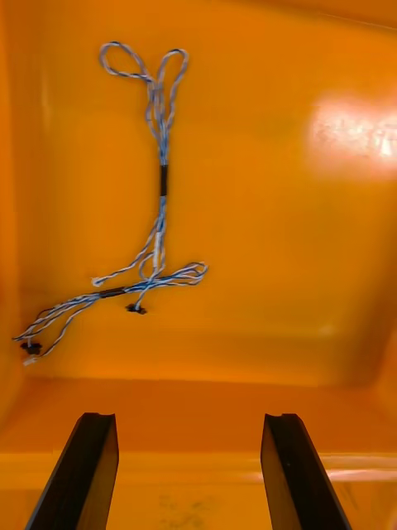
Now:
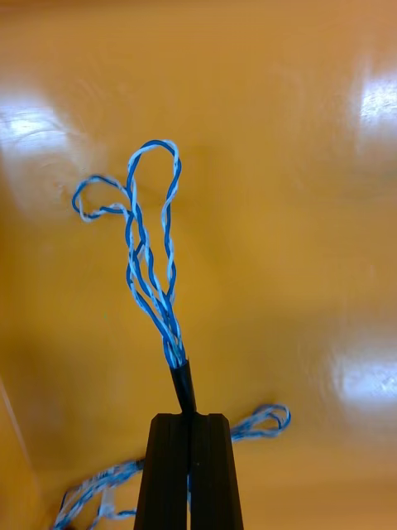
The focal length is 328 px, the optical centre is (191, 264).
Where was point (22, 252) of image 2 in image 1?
[59, 121]
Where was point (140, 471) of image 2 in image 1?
[102, 298]
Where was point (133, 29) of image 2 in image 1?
[161, 2]
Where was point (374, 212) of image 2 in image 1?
[273, 146]
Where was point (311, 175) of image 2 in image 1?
[242, 115]
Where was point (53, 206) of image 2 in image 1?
[87, 95]
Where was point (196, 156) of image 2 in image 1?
[181, 87]
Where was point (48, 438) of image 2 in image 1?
[39, 264]
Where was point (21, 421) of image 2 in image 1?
[24, 247]
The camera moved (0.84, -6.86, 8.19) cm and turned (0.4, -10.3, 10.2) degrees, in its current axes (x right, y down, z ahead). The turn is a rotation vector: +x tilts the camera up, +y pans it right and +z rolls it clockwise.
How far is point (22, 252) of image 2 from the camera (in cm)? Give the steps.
In image 1: (59, 121)
Lens distortion: small
Corrected for the turn = (59, 121) rotated by (-0.4, 10.3, -10.2) degrees = (102, 151)
Parallax in y = 151 - 252 = -101 px
Pixels from centre = 151 - 264 = -113 px
Depth = (focal length × move down - pixels from centre × move ahead) / parallax = (328 × (-6.86) - (-113) × 8.19) / (-101) = (-2250.08 - (-925.47)) / (-101) = -1324.61 / (-101) = 13.1 cm
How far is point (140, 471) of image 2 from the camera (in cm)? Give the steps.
In image 1: (102, 298)
Lens distortion: small
Corrected for the turn = (102, 298) rotated by (-0.4, 10.3, -10.2) degrees = (170, 309)
Parallax in y = 309 - 471 = -162 px
Pixels from centre = 309 - 264 = 45 px
Depth = (focal length × move down - pixels from centre × move ahead) / parallax = (328 × (-6.86) - 45 × 8.19) / (-162) = (-2250.08 - 368.55) / (-162) = -2618.63 / (-162) = 16.2 cm
